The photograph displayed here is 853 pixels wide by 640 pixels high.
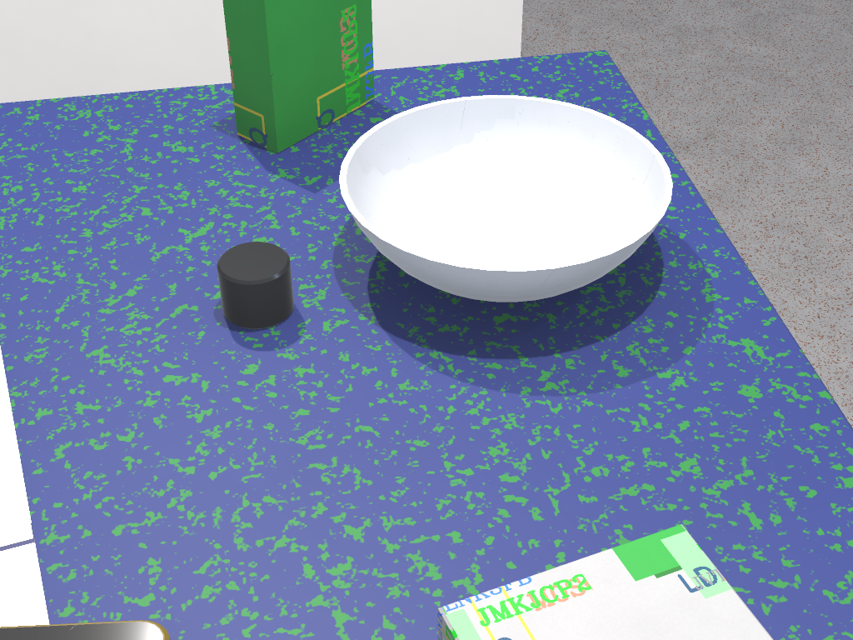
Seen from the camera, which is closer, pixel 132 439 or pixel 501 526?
pixel 501 526

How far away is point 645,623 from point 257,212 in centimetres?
33.3

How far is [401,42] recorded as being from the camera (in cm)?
97.1

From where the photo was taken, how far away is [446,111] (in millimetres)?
603

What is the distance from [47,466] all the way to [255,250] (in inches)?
4.94

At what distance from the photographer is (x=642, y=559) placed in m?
0.35

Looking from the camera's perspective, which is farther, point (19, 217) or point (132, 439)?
point (19, 217)

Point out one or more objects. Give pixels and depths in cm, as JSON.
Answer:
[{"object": "bowl", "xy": [505, 194], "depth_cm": 60.5}]

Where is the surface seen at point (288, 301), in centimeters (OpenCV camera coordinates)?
(-5.8, -0.8, 53.7)

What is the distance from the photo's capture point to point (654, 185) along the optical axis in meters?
0.56

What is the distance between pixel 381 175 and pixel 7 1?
17.53 inches

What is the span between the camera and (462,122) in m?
0.61

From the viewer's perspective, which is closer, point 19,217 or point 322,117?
point 19,217

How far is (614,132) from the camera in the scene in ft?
1.92

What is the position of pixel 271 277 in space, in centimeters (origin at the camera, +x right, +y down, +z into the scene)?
(-6.3, -1.8, 52.2)

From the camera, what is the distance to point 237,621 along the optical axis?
415 millimetres

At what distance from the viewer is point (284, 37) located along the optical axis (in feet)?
2.02

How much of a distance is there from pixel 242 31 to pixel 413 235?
13.7 cm
